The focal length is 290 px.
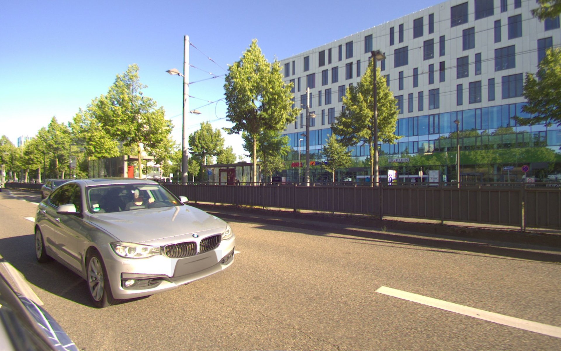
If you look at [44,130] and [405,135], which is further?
[44,130]

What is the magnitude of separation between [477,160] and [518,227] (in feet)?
121

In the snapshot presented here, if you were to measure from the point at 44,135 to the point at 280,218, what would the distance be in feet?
106

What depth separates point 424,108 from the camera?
134 ft

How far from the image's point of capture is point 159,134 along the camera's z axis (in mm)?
19254

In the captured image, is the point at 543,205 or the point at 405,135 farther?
the point at 405,135

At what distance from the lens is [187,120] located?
15284 millimetres

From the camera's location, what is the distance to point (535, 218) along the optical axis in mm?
5578

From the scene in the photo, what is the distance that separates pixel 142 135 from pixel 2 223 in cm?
964

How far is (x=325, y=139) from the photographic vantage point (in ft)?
115

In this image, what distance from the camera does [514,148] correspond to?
34.4m

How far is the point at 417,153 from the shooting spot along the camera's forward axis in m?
41.3

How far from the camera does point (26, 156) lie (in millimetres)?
37259

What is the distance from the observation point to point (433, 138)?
3986cm

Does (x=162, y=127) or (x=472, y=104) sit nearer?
(x=162, y=127)

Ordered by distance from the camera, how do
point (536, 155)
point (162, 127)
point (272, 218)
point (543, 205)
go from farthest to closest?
1. point (536, 155)
2. point (162, 127)
3. point (272, 218)
4. point (543, 205)

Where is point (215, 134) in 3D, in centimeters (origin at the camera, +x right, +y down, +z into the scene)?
(-694, -445, 3315)

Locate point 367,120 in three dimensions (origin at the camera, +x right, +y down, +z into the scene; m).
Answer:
(5.91, -3.35, 18.82)

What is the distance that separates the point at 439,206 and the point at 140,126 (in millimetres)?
16327

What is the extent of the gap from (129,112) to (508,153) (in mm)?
40358

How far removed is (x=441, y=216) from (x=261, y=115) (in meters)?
7.03

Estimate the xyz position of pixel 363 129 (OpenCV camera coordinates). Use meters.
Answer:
(6.60, -3.32, 22.05)

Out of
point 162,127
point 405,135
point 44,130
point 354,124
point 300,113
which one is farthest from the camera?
point 44,130
